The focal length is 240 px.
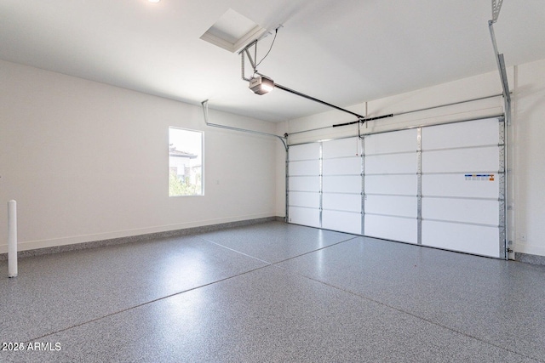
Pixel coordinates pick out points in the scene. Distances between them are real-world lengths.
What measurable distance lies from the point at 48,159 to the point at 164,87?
2282 mm

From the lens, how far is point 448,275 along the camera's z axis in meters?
3.12

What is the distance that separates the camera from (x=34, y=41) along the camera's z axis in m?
3.07

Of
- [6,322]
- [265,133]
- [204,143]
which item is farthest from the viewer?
[265,133]

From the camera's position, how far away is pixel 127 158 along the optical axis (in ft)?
15.5

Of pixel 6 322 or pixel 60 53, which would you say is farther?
pixel 60 53

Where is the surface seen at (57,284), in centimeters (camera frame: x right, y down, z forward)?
(-251, 120, 277)

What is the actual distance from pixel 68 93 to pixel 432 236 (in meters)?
7.05

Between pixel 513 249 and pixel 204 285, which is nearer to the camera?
pixel 204 285

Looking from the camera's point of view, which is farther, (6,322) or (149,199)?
(149,199)

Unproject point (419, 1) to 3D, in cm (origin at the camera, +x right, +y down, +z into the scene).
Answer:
(148, -182, 239)

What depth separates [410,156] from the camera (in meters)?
4.81

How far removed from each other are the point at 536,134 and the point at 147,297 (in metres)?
5.76

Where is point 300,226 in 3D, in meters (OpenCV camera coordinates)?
(0.77, 1.25, 6.61)

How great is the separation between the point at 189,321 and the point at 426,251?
4126 mm

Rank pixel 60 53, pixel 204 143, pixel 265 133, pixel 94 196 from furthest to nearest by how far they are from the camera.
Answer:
pixel 265 133, pixel 204 143, pixel 94 196, pixel 60 53

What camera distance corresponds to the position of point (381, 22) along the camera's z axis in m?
2.69

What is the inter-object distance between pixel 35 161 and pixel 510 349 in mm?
6117

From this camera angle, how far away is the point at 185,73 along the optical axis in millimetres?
4000

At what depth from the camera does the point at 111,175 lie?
179 inches

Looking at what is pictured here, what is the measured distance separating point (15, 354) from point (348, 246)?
14.4 ft

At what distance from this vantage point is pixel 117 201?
4602mm

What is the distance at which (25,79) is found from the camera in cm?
375
